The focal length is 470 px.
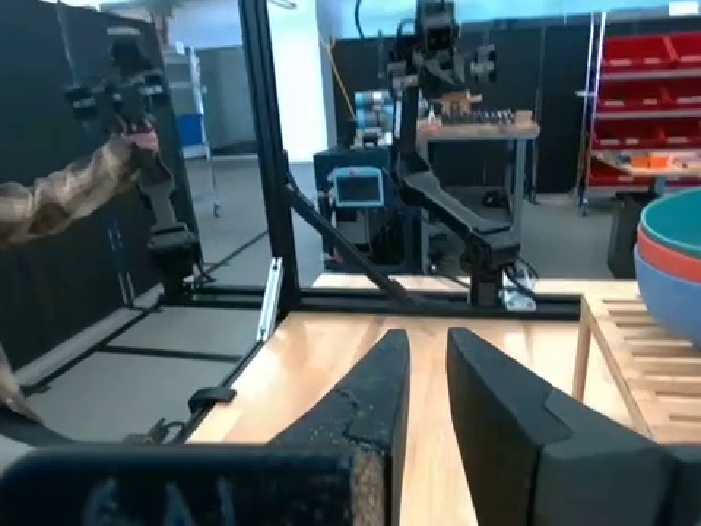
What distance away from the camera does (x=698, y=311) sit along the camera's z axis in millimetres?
334

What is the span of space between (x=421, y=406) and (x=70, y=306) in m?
2.703

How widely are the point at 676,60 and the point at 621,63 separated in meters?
0.377

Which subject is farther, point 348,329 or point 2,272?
point 2,272

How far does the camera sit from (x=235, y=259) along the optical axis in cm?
377.8

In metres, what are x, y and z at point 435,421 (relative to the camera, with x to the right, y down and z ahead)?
(0.105, 0.193, 0.567)

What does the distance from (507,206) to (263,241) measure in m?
2.047

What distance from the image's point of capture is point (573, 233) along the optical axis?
3.679m

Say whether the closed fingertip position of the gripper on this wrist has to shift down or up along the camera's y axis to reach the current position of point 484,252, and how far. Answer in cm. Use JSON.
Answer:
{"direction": "up", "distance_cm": 3.8}

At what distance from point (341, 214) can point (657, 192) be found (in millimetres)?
1939

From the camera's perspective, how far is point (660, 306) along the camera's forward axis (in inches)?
14.40

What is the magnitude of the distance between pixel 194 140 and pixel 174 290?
4.042 meters

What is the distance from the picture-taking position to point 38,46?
2.464 m

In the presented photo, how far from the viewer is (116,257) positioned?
3.069 metres

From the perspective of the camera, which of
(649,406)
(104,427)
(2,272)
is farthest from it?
(2,272)

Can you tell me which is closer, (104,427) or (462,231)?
(462,231)

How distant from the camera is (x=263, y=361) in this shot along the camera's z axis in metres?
0.736

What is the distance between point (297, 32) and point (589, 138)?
2.620 m

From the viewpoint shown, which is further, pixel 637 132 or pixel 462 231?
pixel 637 132

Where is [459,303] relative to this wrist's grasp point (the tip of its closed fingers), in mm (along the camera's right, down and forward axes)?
(178, 53, 722)

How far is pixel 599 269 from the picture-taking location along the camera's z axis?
2.971m

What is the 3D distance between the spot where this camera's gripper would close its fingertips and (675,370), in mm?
341

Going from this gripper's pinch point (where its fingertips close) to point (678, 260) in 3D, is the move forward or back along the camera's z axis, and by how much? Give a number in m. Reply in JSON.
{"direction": "forward", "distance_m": 0.229}

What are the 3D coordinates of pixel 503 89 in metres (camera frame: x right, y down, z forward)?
(1.315, -1.486, 3.964)

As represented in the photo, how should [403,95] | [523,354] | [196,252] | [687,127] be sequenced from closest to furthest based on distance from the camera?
[523,354]
[403,95]
[196,252]
[687,127]

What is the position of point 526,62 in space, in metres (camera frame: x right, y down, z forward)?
(1.477, -1.681, 3.848)

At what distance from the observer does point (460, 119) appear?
293.4 centimetres
